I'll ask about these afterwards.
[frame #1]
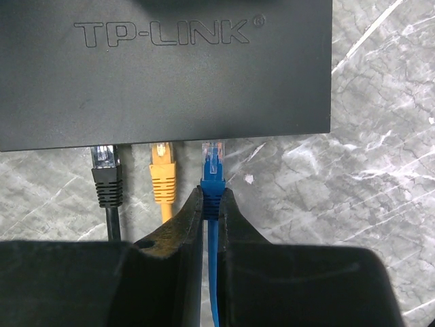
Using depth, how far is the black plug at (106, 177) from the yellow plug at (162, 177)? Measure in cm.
2.8 cm
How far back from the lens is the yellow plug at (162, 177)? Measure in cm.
14.0 cm
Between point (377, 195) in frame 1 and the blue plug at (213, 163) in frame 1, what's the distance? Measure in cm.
11.2 cm
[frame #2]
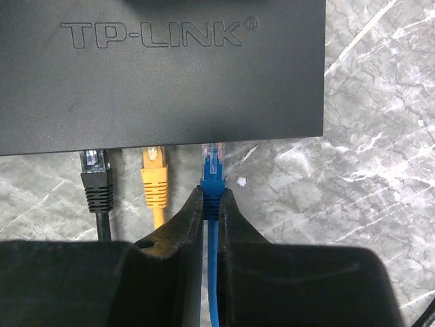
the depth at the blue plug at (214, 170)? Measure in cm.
14.0 cm
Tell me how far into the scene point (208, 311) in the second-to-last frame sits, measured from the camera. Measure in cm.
17.4 cm
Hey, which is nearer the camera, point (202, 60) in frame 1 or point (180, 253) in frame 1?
Point (180, 253) in frame 1
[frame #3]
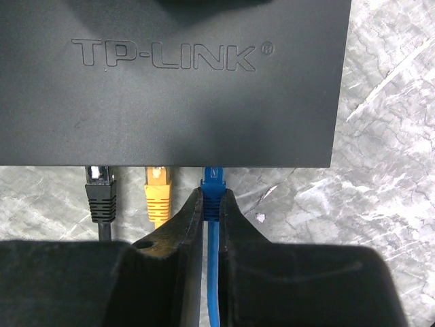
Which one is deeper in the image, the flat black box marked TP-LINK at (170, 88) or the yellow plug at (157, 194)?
The yellow plug
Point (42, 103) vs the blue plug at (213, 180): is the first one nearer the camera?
Yes
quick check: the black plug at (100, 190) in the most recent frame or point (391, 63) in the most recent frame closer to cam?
The black plug at (100, 190) in the most recent frame
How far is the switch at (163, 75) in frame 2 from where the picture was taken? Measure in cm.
12.0 cm
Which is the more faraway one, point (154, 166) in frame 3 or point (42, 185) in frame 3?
Point (42, 185) in frame 3
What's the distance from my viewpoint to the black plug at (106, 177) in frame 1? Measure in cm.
13.8 cm
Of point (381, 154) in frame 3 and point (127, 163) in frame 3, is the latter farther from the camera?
No
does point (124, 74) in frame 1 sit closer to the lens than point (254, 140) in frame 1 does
Yes
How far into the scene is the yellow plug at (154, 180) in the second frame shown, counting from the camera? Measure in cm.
13.7 cm
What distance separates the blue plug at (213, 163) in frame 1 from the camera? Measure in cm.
14.1 cm
